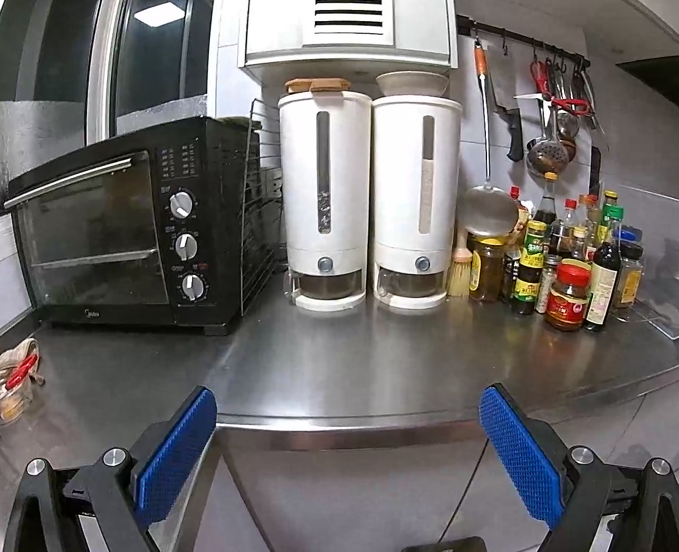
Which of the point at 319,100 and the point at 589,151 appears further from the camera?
the point at 589,151

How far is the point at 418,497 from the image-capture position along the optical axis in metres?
0.427

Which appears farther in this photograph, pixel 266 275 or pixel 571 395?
pixel 266 275

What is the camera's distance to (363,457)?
38.1cm

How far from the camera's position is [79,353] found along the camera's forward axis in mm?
439

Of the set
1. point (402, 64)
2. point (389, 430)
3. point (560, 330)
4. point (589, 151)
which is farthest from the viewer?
point (589, 151)

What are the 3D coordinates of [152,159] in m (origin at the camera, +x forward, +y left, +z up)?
(0.409, 0.282, 0.179)

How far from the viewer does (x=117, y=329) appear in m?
0.528

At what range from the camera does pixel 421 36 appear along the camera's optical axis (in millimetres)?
514

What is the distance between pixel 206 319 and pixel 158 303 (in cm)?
9.5

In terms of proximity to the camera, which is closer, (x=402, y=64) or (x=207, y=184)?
(x=207, y=184)

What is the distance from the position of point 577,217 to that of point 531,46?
1.482ft

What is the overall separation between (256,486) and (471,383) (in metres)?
0.358

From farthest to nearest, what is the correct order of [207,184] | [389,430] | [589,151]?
[589,151]
[207,184]
[389,430]

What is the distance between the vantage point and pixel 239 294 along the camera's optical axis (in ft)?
1.834

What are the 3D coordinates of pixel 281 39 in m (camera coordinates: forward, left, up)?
(0.518, 0.119, 0.476)

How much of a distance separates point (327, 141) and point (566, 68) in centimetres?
69.5

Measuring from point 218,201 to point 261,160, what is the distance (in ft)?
1.205

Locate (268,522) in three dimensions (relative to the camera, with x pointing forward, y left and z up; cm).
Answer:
(45.8, 13.6, -44.7)

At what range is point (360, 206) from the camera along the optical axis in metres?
0.568

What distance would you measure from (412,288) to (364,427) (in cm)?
34.0

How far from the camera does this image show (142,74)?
0.724 metres

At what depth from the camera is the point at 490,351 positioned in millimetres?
461
